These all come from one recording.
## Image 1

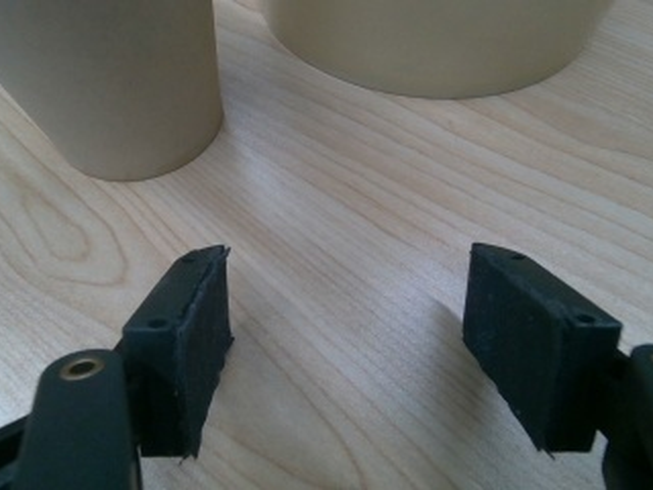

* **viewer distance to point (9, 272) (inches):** 4.4
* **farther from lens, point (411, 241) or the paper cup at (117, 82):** point (411, 241)
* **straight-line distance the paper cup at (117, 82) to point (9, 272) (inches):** 2.3
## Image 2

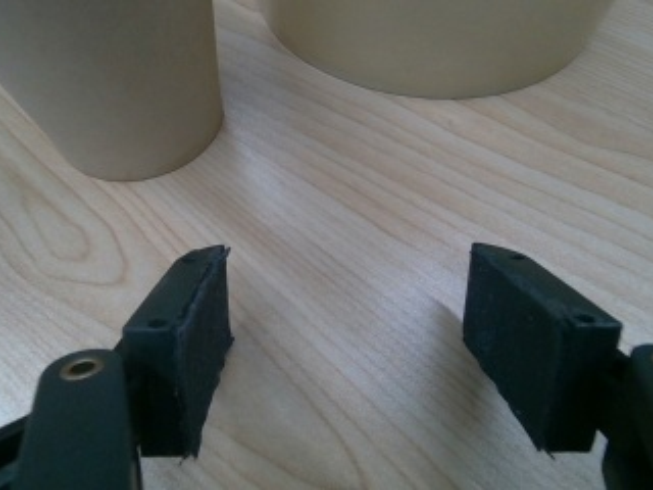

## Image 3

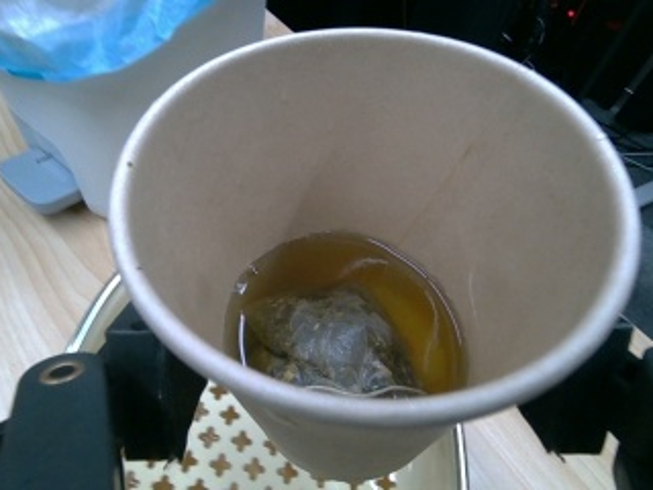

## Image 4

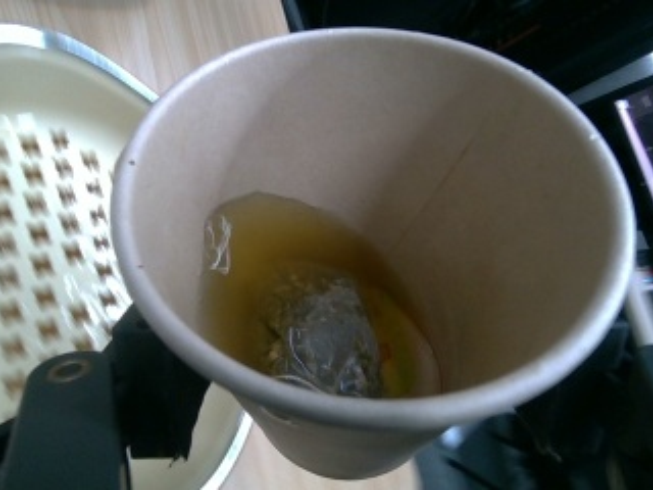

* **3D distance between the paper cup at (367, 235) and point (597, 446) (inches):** 3.0
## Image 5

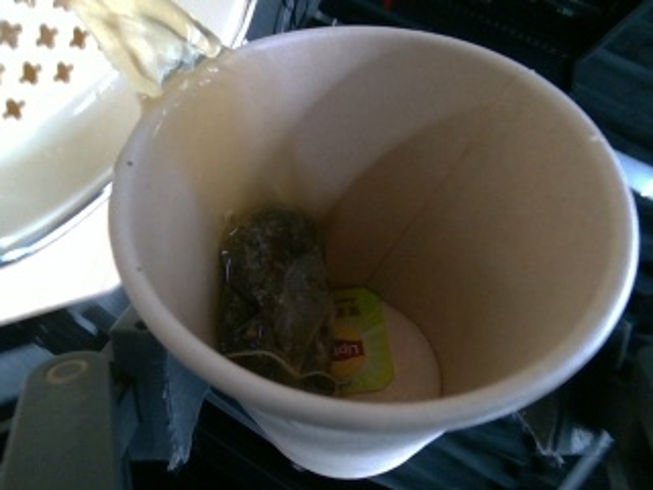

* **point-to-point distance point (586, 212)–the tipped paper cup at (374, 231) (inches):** 2.9
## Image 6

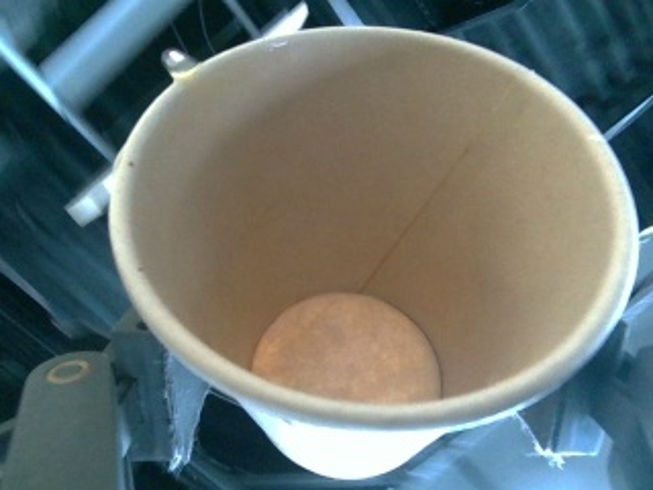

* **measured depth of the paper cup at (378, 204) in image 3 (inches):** 5.1
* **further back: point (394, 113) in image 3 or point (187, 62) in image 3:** point (187, 62) in image 3
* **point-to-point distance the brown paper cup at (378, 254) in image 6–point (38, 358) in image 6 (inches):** 47.7
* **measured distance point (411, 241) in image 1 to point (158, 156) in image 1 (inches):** 3.0
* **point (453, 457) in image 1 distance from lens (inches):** 3.7
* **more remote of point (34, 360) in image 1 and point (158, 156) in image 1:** point (158, 156) in image 1
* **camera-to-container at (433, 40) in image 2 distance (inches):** 5.2
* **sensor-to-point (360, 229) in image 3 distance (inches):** 5.5
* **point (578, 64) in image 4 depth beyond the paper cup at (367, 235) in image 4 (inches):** 64.6
